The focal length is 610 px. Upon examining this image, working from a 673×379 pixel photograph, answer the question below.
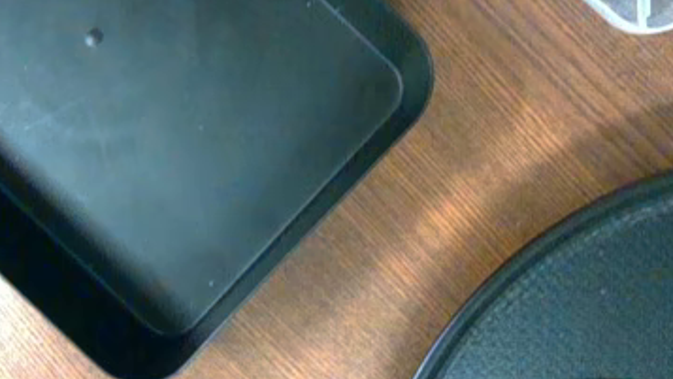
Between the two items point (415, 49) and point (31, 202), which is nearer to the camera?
point (415, 49)

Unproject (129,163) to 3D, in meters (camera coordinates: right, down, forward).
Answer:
(-0.097, -0.012, 0.285)

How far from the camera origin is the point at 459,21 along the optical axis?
0.903ft

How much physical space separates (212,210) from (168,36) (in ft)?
0.267

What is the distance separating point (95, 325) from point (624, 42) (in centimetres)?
26.7

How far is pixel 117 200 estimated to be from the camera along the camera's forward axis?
0.286 m

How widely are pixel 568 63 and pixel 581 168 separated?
0.047 meters

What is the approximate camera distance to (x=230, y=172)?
282 millimetres

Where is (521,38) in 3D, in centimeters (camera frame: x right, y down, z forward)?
(8.2, -6.6, 27.4)

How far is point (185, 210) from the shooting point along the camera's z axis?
284 mm

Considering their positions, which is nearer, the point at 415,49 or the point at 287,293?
the point at 415,49

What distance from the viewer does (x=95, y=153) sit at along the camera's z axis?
0.937 feet

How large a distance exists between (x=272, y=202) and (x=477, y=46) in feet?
0.380

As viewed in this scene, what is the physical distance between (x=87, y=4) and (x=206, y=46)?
5.9 cm

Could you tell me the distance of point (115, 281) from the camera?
288mm

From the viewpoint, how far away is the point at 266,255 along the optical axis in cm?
28.2

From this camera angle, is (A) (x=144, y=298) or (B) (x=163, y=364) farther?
(A) (x=144, y=298)

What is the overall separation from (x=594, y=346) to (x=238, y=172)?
0.181 metres

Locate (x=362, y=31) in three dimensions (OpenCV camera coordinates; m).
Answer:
(0.012, -0.069, 0.273)

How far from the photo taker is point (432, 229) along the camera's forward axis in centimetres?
28.1

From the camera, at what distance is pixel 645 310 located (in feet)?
0.898
